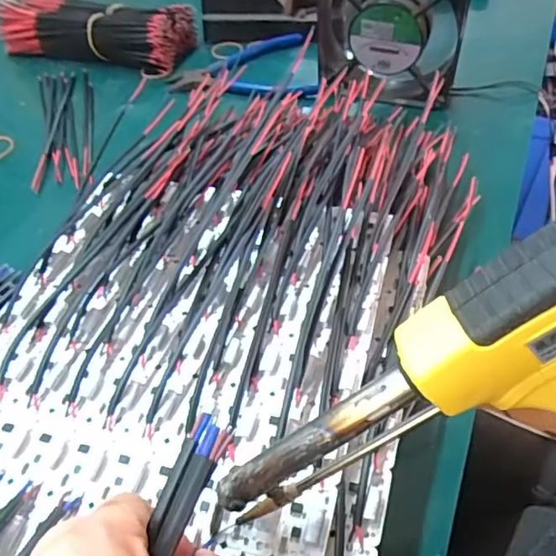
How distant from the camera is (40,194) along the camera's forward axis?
17.67 inches

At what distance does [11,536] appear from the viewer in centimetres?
21.7

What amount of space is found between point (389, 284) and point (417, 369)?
0.530 ft

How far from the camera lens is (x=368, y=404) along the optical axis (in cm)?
18.0

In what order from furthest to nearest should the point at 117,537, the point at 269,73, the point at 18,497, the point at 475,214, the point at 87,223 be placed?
the point at 269,73, the point at 475,214, the point at 87,223, the point at 18,497, the point at 117,537

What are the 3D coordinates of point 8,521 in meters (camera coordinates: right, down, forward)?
(-0.107, 0.098, 0.219)

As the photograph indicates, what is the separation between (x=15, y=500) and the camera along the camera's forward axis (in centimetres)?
22.6

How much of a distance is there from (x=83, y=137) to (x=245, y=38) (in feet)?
0.717

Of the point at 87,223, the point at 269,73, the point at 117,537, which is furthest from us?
the point at 269,73

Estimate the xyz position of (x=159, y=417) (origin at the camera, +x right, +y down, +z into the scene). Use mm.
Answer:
(-53, 63, 249)

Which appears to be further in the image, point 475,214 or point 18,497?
point 475,214

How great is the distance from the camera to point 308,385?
0.260 m

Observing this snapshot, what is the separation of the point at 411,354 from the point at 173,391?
5.09 inches

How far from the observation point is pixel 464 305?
164 mm

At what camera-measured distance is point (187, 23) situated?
0.590 meters

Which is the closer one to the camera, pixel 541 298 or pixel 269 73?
pixel 541 298

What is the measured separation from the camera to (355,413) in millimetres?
182

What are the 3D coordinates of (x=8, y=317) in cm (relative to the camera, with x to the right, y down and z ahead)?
(-14.2, 2.1, 29.3)

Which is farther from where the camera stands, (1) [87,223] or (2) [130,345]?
(1) [87,223]

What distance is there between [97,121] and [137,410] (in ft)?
1.157

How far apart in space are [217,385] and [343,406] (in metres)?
0.094

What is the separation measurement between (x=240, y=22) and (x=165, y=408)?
48.0cm

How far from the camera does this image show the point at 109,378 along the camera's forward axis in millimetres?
267
